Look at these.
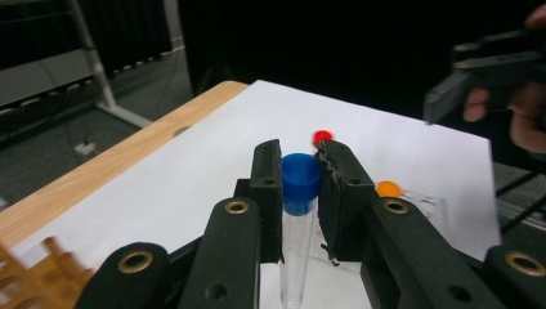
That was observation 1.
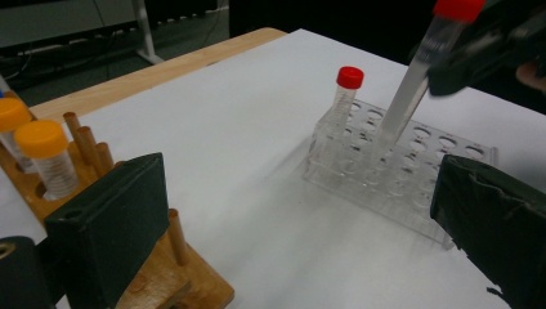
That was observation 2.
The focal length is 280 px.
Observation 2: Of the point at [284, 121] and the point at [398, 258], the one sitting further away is the point at [284, 121].
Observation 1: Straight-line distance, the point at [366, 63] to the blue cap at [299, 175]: one hundred five centimetres.
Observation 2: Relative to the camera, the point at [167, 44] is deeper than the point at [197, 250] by one hundred seventy-six centimetres.
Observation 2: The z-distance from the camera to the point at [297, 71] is fifty centimetres.
